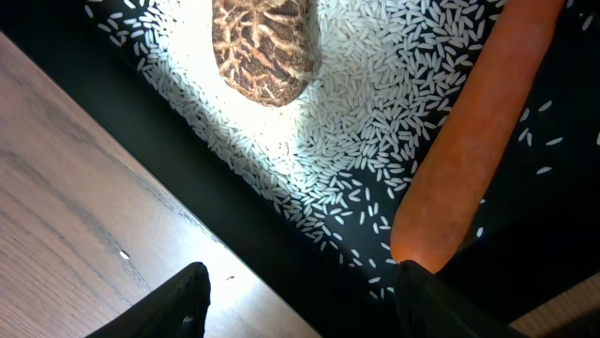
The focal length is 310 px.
The fingertips lie closer to one of the carrot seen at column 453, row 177 and the black tray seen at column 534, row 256: the carrot.
